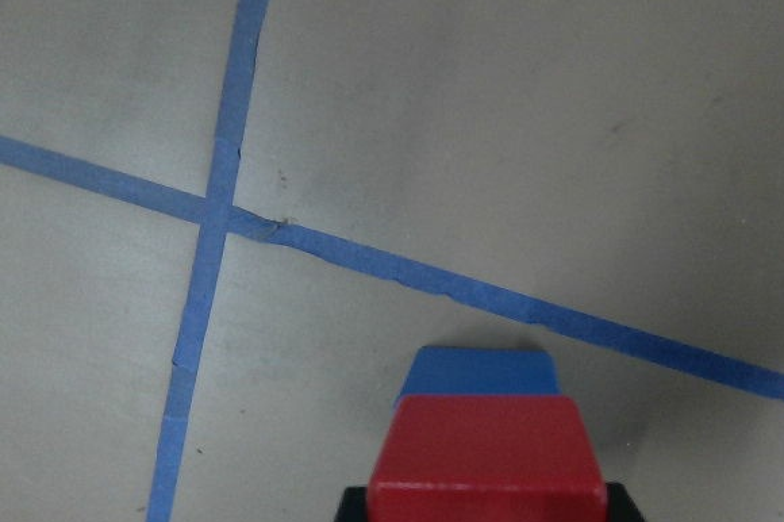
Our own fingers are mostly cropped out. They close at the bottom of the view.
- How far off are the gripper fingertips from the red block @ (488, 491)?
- about 2.8 cm
